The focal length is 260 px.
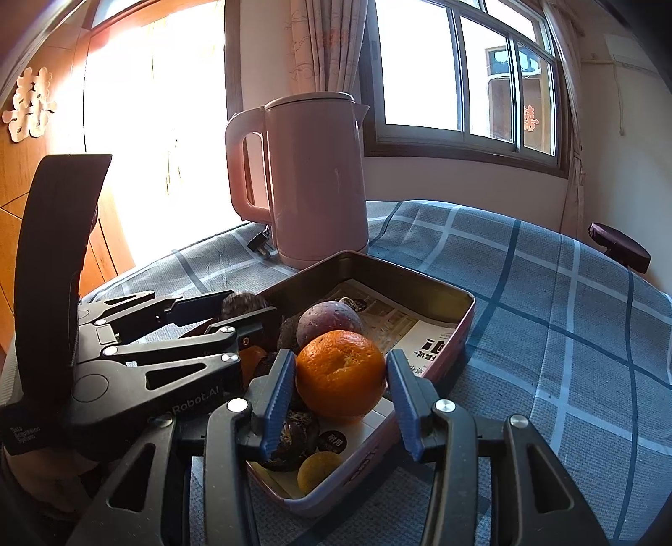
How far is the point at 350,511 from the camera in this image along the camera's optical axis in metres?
0.104

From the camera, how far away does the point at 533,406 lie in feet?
0.460

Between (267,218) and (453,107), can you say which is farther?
(453,107)

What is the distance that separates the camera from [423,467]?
0.123 metres

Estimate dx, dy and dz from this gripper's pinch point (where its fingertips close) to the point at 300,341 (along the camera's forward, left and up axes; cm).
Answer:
(5.1, 2.8, 0.0)

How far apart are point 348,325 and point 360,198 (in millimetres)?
217

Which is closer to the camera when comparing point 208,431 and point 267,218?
point 208,431

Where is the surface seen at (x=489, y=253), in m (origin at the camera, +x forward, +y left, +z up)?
(0.311, -0.209, 0.049)

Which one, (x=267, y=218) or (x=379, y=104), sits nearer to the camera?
(x=267, y=218)

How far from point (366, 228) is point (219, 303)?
9.65 inches

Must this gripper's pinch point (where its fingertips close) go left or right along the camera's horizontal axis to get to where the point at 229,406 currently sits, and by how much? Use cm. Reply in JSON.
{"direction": "left", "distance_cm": 3.7}

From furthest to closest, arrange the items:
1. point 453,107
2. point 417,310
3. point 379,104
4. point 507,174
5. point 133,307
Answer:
point 507,174, point 453,107, point 379,104, point 417,310, point 133,307

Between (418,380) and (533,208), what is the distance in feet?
6.533

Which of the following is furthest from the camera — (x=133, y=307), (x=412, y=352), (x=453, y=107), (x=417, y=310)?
(x=453, y=107)

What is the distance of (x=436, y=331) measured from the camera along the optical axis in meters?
0.220

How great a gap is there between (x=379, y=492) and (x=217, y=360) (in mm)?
116

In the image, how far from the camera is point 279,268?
34.9cm

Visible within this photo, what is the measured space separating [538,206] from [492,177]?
610 millimetres

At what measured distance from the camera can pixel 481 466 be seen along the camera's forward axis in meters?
0.115

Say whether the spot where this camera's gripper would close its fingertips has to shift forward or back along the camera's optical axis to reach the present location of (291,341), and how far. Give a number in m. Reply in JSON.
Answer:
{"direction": "forward", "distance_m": 0.060}

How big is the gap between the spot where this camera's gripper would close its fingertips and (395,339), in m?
0.104

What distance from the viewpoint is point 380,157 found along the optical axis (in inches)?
40.11

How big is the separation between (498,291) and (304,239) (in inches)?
9.99

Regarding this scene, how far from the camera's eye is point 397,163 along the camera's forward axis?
3.448ft

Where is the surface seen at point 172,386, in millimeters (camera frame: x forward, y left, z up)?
(71, 57, -33)

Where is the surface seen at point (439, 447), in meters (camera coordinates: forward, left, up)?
(0.061, -0.029, -0.046)

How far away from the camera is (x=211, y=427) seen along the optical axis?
0.062 metres
